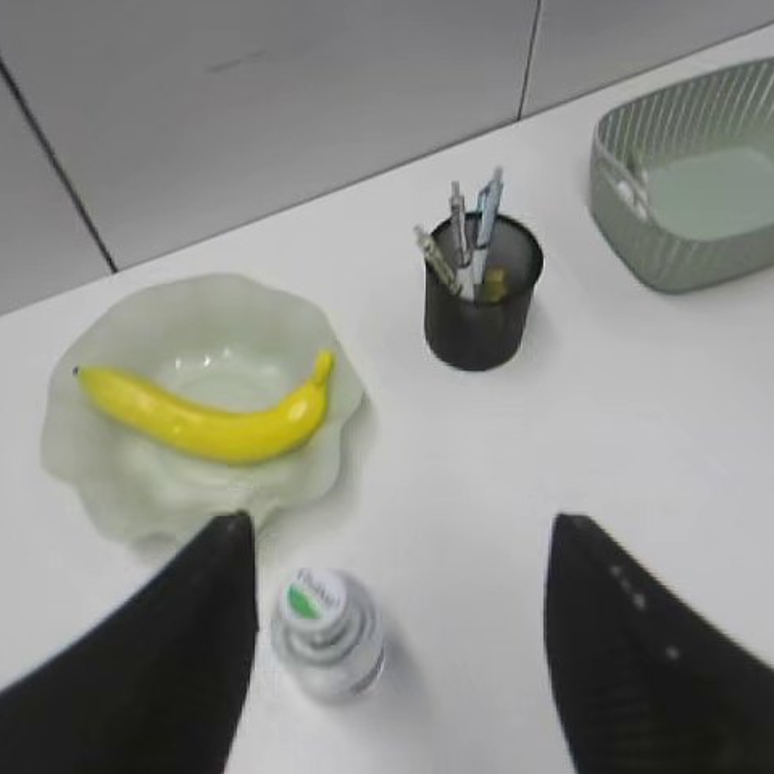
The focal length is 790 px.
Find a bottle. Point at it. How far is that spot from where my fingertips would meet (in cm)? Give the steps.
Where the fingertips would meet: at (400, 589), depth ~ 12.0 cm
Bottle: at (326, 634), depth ~ 36.9 cm
Ahead = object depth - fingertip depth = 36.9 - 12.0 = 24.9 cm
Right of the fingertips ~ -2.9 cm
Down from the fingertips ~ 9.4 cm
Distance = sqrt(ahead**2 + right**2 + down**2) = sqrt(24.9**2 + (-2.9)**2 + 9.4**2) = 26.8 cm
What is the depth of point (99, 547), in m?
0.556
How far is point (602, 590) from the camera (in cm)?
9.3
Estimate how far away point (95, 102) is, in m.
0.542
